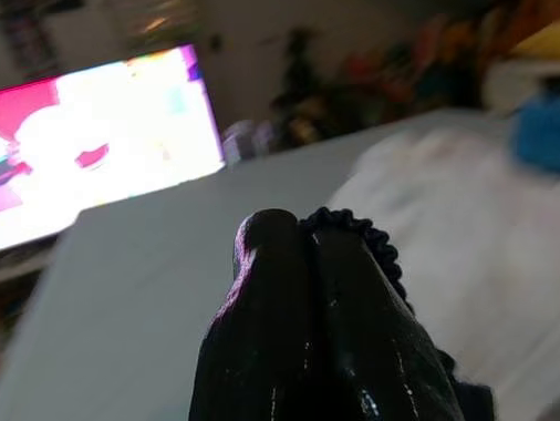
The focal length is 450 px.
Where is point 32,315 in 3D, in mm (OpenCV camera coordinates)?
(-234, 99, 420)

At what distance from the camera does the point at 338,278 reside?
0.071 m

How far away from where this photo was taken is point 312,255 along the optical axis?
81 mm

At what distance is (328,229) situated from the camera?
0.092m

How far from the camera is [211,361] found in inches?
2.42

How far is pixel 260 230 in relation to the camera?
3.41 inches

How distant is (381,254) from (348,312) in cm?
3.4

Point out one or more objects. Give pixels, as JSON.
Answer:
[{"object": "lit screen", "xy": [82, 137]}]

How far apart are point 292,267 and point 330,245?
0.012 meters

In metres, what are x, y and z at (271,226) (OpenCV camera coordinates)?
(-0.002, 0.003, 0.087)

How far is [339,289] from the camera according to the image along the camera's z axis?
6.9 cm

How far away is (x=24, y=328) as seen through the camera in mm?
398

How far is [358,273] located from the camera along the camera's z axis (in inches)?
2.83
